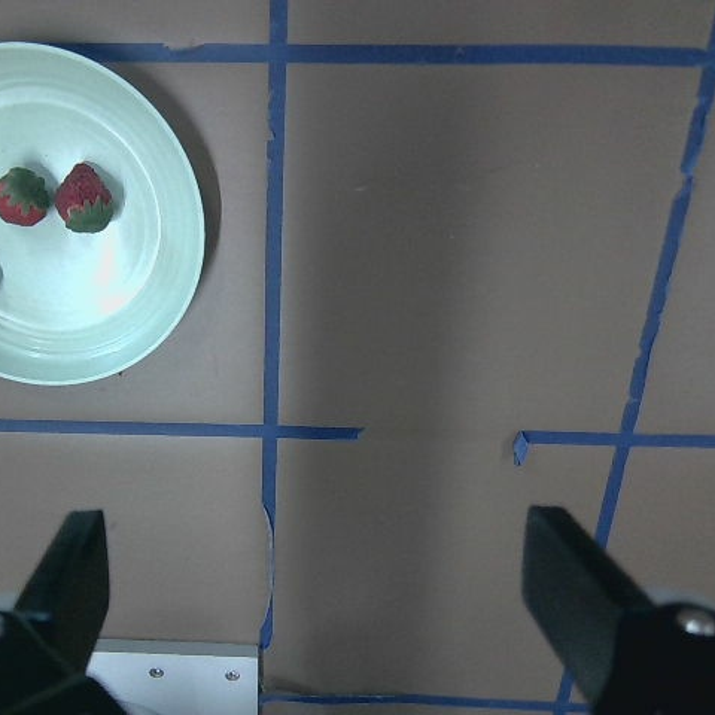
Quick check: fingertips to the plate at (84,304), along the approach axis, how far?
28.3 centimetres.
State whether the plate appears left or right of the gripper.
Left.
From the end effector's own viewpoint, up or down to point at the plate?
Up.
